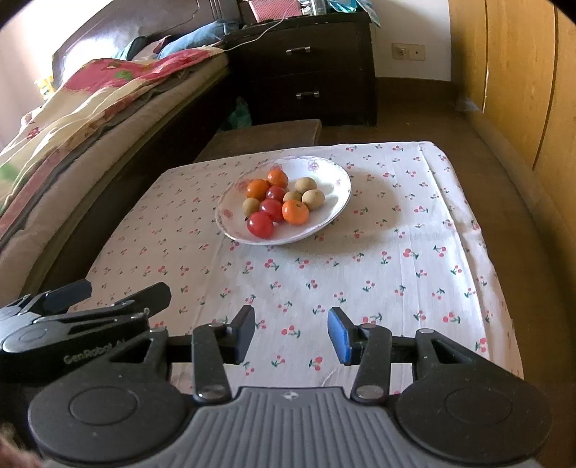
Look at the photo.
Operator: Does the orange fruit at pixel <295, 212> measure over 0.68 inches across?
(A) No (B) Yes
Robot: B
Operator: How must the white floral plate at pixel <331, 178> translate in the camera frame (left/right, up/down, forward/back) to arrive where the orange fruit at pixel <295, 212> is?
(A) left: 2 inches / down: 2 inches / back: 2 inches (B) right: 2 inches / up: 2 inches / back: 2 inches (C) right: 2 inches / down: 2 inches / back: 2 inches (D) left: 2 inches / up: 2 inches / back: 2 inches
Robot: A
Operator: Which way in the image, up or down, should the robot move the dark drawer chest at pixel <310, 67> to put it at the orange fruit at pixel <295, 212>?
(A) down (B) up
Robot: A
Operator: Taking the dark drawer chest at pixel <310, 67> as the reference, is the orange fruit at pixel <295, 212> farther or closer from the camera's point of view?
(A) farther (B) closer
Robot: B
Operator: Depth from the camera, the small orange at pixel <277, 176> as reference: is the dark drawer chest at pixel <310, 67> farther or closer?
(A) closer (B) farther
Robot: B
